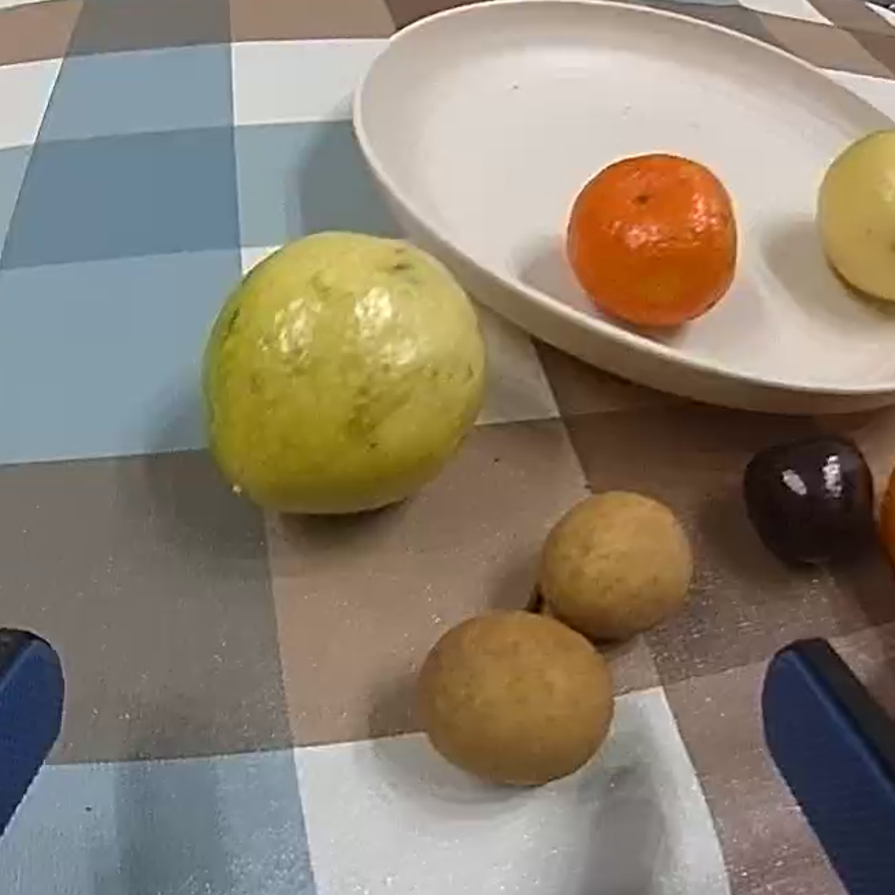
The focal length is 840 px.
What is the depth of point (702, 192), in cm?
18.1
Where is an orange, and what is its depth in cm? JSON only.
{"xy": [650, 245], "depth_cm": 17.8}
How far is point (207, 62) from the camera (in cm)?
28.4
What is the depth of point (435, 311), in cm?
13.7
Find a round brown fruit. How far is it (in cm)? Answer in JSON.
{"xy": [513, 697], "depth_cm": 11.3}
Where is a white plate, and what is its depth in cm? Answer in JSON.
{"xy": [490, 110], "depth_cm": 26.5}
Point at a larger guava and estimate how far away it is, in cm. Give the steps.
Location: (346, 357)
Edges: (204, 372), (485, 372)
Size in pixels = 485 - 204 = 281 px
True size: about 4.7 cm
Distance = focal length * true size / size in pixels = 840 * 4.7 / 281 = 14.0 cm
